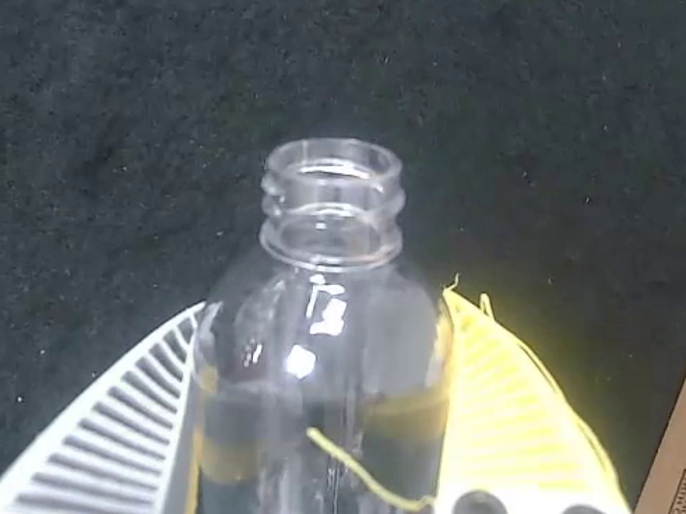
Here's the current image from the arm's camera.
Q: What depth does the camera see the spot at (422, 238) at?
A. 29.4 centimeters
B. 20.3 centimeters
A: B. 20.3 centimeters
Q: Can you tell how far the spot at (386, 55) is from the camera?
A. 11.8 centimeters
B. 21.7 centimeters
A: B. 21.7 centimeters
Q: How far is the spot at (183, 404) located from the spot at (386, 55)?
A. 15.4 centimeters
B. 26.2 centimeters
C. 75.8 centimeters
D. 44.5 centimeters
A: A. 15.4 centimeters
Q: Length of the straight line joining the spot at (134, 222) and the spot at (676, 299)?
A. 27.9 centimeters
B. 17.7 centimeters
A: B. 17.7 centimeters
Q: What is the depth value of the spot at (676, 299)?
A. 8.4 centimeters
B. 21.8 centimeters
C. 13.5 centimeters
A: B. 21.8 centimeters
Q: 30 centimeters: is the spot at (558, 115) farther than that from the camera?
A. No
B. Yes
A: A. No
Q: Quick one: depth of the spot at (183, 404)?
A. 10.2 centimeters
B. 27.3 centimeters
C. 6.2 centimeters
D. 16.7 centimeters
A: A. 10.2 centimeters
